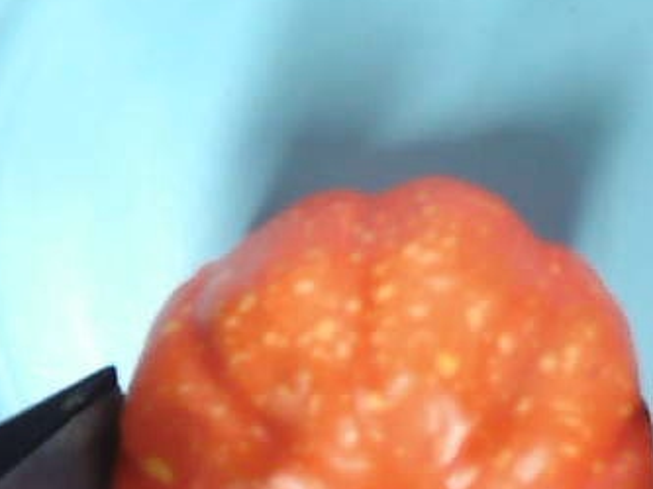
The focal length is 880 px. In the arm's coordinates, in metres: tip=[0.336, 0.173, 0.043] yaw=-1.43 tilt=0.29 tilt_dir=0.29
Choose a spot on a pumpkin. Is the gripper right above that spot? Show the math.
Pumpkin: at (387, 417)
Going straight down, the gripper lands at: (391, 390)
Gap right in the image ≈ 0.001 m
Gap up in the image ≈ 0.004 m
Image right, in the arm's axes = (cos(yaw), sin(yaw)) = (cos(-1.43), sin(-1.43)) = (0.140, -0.990)
Image up, in the arm's axes = (-sin(yaw), cos(yaw)) = (0.990, 0.140)
Move = gap right · image right + gap up · image up = 0.001 · (0.140, -0.990) + 0.004 · (0.990, 0.140) = (0.004, 0.000) m
New position = tip + move = (0.336, 0.173) + (0.004, 0.000) = (0.340, 0.173) m
Length of the move = √(0.004² + 0.000²) = 0.004 m
Lined up (within 0.02 m)? 0.004 < 0.02, so yes
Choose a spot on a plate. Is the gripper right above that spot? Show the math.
Plate: at (44, 46)
Going straight down, the gripper lands at: (391, 390)
Gap right in the image ≈ -0.062 m
Gap up in the image ≈ 0.053 m
Image right, in the arm's axes = (cos(yaw), sin(yaw)) = (cos(-1.43), sin(-1.43)) = (0.140, -0.990)
Image up, in the arm's axes = (-sin(yaw), cos(yaw)) = (0.990, 0.140)
Move = gap right · image right + gap up · image up = -0.062 · (0.140, -0.990) + 0.053 · (0.990, 0.140) = (0.044, 0.069) m
New position = tip + move = (0.336, 0.173) + (0.044, 0.069) = (0.380, 0.242) m
Length of the move = √(0.044² + 0.069²) = 0.082 m
Lined up (within 0.02 m)? 0.082 ≥ 0.02, so no
